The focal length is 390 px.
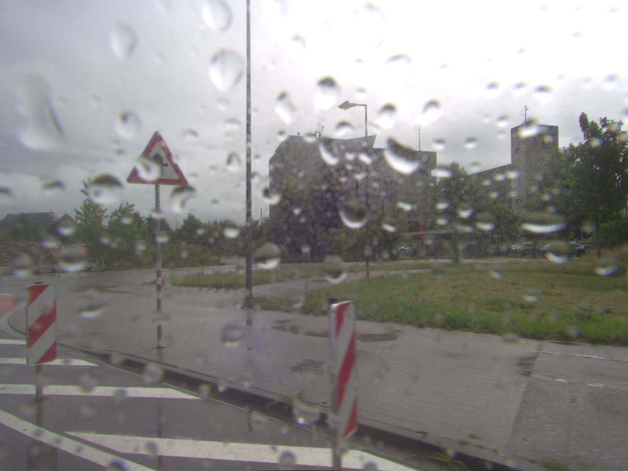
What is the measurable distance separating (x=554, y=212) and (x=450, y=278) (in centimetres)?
2118

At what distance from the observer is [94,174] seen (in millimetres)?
4904

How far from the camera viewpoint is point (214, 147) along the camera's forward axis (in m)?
5.55

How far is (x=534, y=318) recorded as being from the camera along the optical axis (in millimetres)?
6960

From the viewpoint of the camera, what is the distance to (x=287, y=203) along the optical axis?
40.1 metres

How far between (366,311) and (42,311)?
5.43 meters

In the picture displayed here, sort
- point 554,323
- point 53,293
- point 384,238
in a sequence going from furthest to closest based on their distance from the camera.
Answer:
point 384,238, point 554,323, point 53,293

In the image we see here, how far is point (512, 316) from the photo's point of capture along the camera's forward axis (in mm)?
7339

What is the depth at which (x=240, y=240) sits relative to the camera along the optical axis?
68.2 meters

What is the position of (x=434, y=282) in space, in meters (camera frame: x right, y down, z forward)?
(4.43, 1.68, 14.45)

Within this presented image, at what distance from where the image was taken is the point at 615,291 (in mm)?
11908

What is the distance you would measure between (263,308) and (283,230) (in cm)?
3079

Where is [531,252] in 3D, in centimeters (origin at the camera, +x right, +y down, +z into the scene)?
(2472, 192, 4500)

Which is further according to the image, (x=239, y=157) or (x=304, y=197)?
(x=304, y=197)

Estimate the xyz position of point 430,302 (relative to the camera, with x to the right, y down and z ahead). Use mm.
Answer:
(2706, 1503, 9118)

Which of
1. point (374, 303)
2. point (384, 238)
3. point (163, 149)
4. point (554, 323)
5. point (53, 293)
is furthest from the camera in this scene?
point (384, 238)

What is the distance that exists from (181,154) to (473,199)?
25178mm

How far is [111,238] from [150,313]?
23.2 meters

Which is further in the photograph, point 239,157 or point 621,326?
point 621,326

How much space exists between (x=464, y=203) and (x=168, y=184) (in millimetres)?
25785

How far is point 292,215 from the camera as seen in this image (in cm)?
4040

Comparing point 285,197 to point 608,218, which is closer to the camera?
point 608,218

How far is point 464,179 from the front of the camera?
28.7 m
